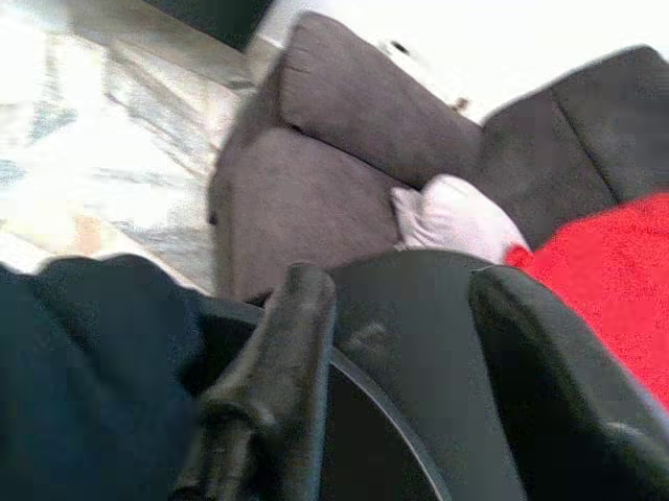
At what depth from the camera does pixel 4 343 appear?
5.16 inches

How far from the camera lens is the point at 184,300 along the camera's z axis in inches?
8.04

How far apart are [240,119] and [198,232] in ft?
1.262

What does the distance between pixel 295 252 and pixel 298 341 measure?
1.927 feet

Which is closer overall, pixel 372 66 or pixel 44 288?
pixel 44 288

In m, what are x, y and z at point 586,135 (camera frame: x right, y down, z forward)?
(0.535, -0.239, 0.887)

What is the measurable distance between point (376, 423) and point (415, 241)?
50.6 cm

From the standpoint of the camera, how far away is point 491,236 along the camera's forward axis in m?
0.720

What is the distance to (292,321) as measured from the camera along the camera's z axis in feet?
0.238

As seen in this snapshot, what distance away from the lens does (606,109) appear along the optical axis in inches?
35.11

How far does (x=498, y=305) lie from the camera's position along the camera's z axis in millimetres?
86

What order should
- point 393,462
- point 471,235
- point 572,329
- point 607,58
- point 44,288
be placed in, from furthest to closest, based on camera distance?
1. point 607,58
2. point 471,235
3. point 393,462
4. point 44,288
5. point 572,329

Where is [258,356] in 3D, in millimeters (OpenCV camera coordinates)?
(-12, 17, 64)

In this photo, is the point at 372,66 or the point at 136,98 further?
the point at 136,98

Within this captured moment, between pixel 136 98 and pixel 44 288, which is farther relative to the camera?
pixel 136 98

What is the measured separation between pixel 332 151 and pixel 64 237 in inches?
22.78

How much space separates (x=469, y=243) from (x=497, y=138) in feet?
1.271

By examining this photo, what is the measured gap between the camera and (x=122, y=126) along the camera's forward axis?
108.8 cm

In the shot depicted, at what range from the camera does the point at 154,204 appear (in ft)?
3.403

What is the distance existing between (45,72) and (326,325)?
1.253 meters

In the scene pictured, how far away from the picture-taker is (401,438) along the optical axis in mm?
241

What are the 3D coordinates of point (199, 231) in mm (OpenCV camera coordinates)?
(-353, -42, 1092)

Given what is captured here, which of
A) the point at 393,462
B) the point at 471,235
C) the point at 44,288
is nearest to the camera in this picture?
the point at 44,288
